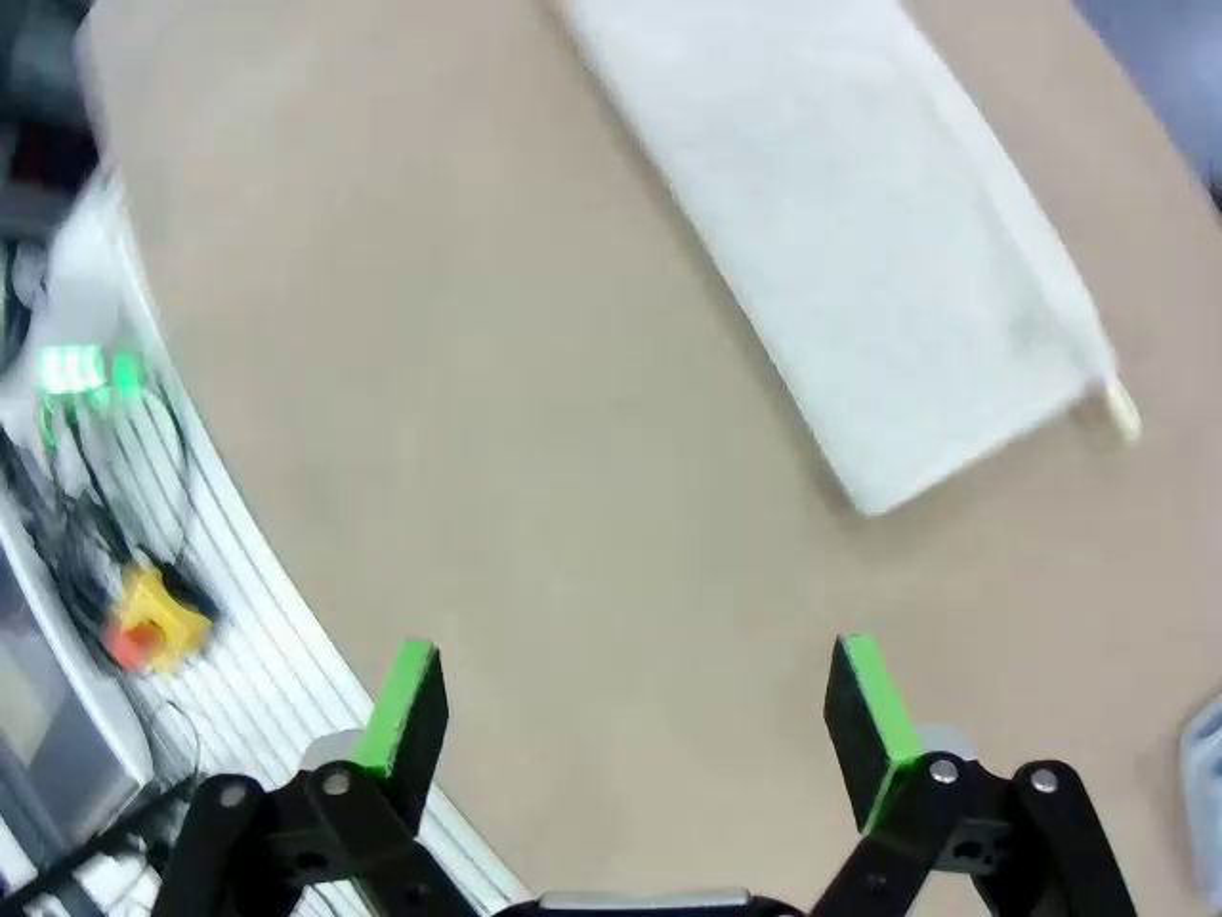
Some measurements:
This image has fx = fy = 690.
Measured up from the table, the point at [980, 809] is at 25.6 centimeters.
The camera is 34.4 centimeters above the table.
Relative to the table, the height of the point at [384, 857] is 27.6 centimeters.
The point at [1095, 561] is 0.0 centimeters above the table.
